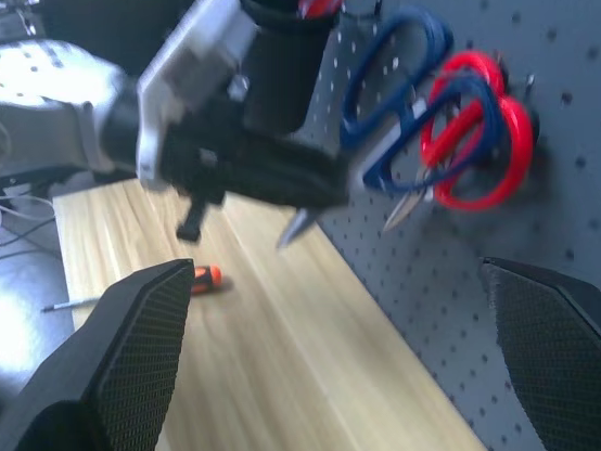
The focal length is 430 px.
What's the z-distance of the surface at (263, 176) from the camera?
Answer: approximately 24.2 cm
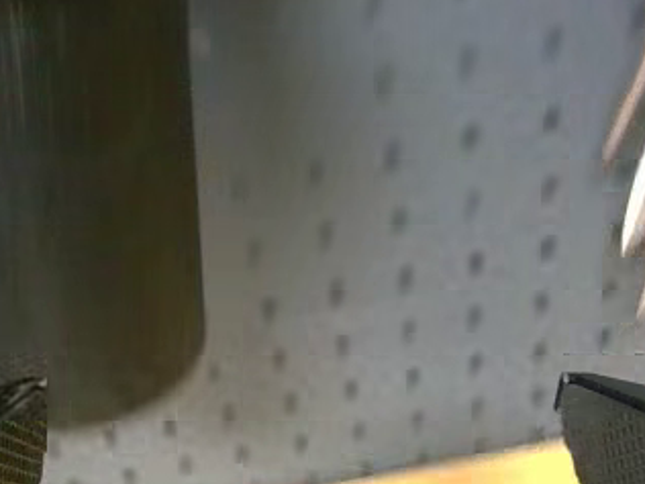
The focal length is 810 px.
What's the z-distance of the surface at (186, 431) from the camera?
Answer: approximately 31.3 cm
